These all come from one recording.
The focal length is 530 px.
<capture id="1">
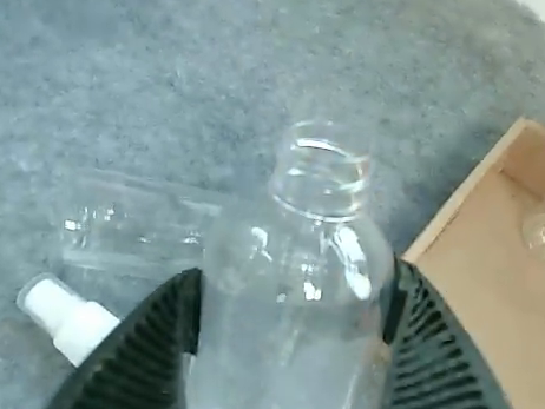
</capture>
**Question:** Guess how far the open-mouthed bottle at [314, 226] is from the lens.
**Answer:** About 14.7 cm

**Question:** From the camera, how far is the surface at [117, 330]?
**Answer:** About 10.1 cm

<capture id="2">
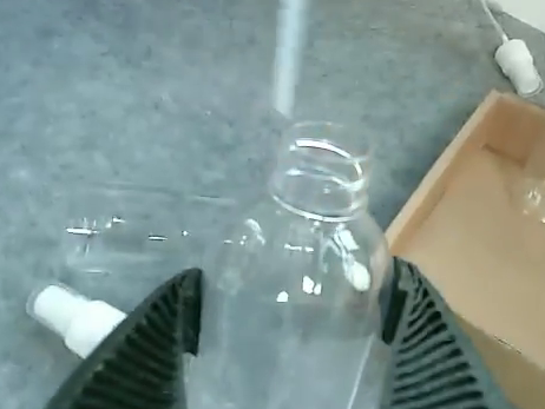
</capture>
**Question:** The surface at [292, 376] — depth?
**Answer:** About 15.6 cm

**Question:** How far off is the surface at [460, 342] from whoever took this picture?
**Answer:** About 9.6 cm

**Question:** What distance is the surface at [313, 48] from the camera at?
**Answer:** About 38.4 cm

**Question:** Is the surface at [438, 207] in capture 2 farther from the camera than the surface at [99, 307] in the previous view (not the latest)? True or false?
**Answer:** True

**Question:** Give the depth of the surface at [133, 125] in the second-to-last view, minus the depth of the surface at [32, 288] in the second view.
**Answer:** 4.5 cm

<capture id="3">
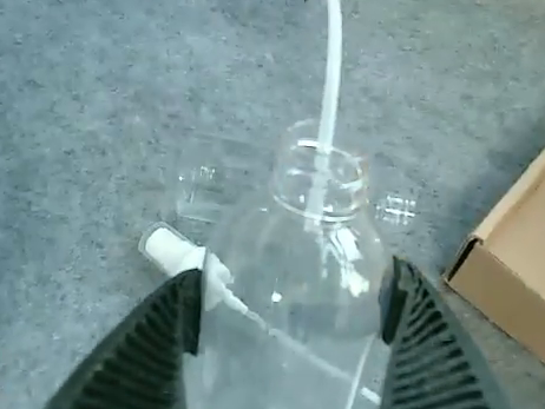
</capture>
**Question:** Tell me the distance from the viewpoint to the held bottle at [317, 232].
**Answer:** About 14.6 cm

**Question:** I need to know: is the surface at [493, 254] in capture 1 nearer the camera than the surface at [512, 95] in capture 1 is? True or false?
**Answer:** True

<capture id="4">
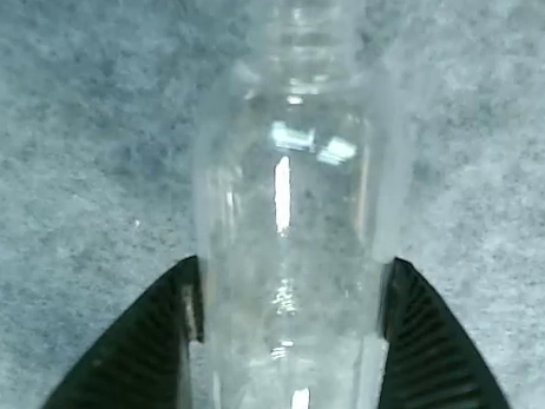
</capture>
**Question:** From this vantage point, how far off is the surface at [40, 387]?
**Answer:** About 18.1 cm

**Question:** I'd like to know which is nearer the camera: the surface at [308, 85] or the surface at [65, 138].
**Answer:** The surface at [308, 85]

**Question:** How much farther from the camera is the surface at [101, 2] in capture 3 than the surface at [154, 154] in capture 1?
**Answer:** 7.4 cm

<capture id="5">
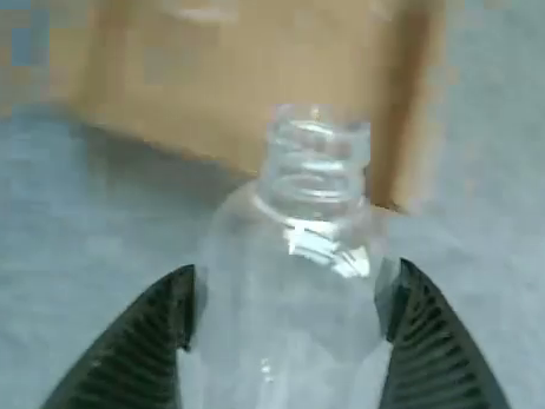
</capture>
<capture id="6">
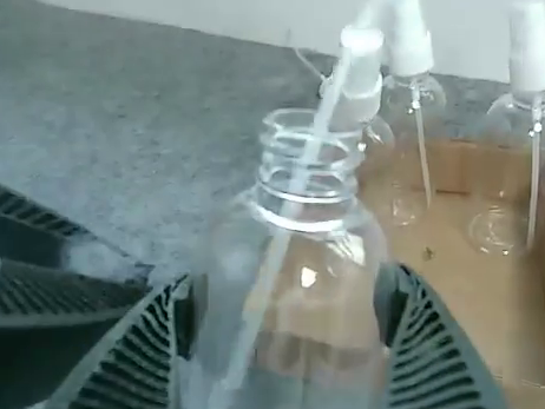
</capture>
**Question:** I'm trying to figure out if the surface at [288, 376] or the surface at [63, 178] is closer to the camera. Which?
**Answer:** The surface at [288, 376]

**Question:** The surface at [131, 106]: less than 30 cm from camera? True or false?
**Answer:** False

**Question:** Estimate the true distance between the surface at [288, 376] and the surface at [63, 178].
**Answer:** About 33.9 cm

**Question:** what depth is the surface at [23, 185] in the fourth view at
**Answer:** About 13.8 cm

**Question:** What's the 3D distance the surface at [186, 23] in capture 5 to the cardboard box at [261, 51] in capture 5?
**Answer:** About 3.9 cm

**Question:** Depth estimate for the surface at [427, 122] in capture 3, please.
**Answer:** About 31.2 cm

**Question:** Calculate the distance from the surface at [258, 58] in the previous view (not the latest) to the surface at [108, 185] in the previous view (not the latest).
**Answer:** About 9.4 cm

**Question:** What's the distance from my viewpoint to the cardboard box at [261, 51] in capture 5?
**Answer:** About 26.1 cm

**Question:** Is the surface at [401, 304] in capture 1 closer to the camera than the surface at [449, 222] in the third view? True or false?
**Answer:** True

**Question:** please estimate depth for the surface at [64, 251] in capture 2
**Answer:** About 26.2 cm

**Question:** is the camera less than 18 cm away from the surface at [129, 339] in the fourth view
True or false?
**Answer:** True

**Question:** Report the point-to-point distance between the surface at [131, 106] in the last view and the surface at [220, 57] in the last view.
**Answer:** About 10.6 cm

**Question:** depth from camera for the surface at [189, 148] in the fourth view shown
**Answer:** About 12.4 cm

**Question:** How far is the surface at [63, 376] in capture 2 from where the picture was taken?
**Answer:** About 22.5 cm

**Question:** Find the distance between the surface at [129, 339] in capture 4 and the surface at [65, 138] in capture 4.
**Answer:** About 5.6 cm

